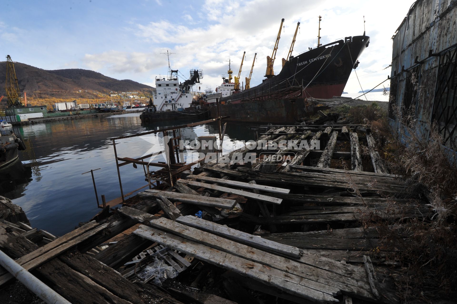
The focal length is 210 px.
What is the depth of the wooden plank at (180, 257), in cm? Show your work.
Opposite edges: (168, 249), (189, 265)
Real span ≈ 37.4 cm
Span in pixels = √((189 - 168)² + (265 - 249)²) = 26 px
Depth = focal length · real span / span in pixels = 210 · 37.4 / 26 = 302.1 cm
